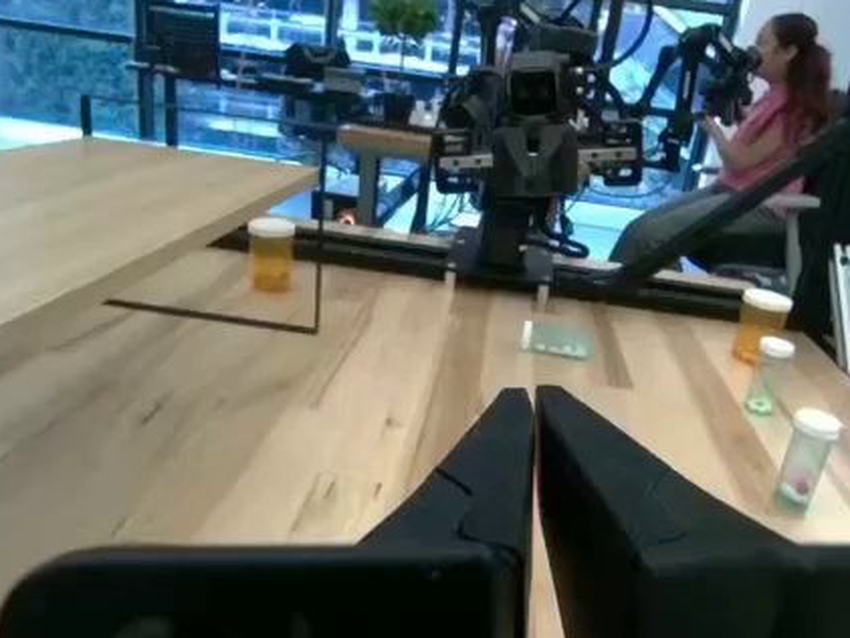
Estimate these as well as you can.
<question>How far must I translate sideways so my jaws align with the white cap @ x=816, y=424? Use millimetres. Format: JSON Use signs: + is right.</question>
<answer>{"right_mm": 203}</answer>
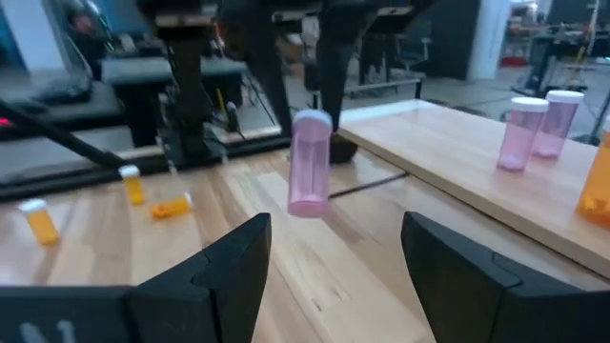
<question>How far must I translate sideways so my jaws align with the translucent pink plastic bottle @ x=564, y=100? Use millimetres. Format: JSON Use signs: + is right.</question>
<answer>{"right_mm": 222}</answer>
